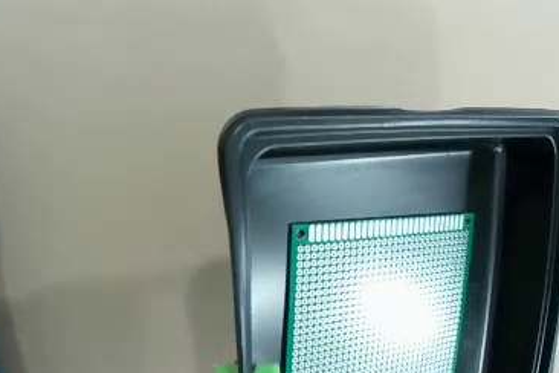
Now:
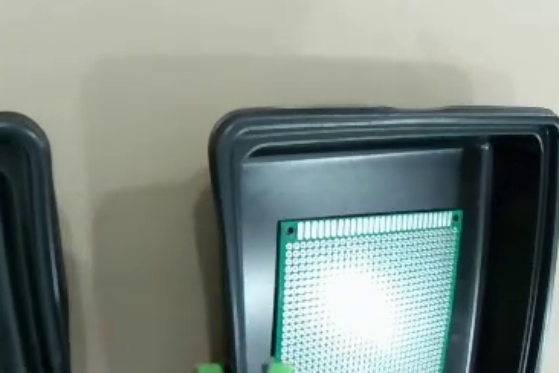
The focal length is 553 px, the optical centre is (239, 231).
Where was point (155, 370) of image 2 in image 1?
[38, 258]
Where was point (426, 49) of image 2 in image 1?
[269, 0]
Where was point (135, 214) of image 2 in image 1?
[17, 134]
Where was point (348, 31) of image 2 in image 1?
out of view
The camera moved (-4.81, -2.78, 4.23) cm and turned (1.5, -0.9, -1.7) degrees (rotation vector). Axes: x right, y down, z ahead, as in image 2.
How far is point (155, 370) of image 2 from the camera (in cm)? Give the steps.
Same point in image 1: (38, 258)
Lens distortion: too large to triangulate
Depth ≈ 15.7 cm
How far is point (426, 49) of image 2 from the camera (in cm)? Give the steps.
Same point in image 1: (269, 0)
Lens distortion: too large to triangulate
Depth ≈ 18.5 cm
